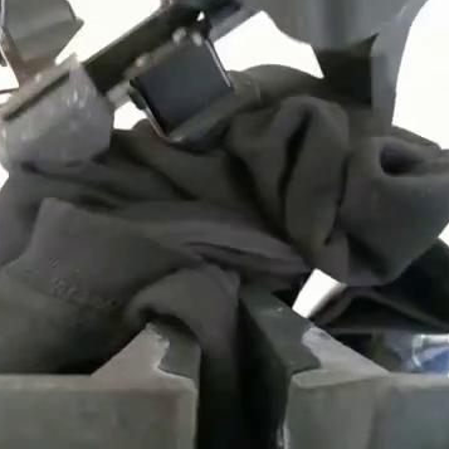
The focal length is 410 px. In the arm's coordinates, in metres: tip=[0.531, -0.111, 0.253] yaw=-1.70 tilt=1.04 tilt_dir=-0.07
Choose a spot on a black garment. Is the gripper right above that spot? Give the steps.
Black garment: at (206, 292)
Where the gripper would land: (213, 293)
Offset right in the image ≈ -0.001 m
Offset up in the image ≈ -0.012 m
Image right, in the arm's axes = (cos(yaw), sin(yaw)) = (cos(-1.70), sin(-1.70)) = (-0.129, -0.992)
Image up, in the arm's axes = (-sin(yaw), cos(yaw)) = (0.992, -0.129)
Move = offset right × image right + offset up × image up = -0.001 × (-0.129, -0.992) + (-0.012) × (0.992, -0.129) = (-0.012, 0.003) m
New position = tip + move = (0.531, -0.111) + (-0.012, 0.003) = (0.519, -0.108) m
Length of the move = √((-0.012)² + 0.003²) = 0.012 m
Lined up (within 0.02 m)? 0.012 < 0.02, so yes
